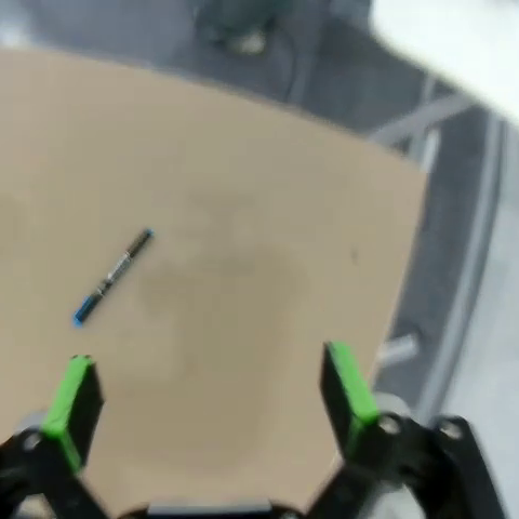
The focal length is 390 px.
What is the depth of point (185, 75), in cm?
129.3
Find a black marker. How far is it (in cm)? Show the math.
Location: (91, 302)
Endpoints: (74, 323), (150, 229)
Size in pixels = sqrt((150 - 74)^2 + (323 - 229)^2) = 121 px
Physical size: about 13.2 cm
Distance = focal length * physical size / size in pixels = 390 * 13.2 / 121 = 42.5 cm
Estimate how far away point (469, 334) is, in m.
1.33
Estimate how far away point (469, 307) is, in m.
1.38
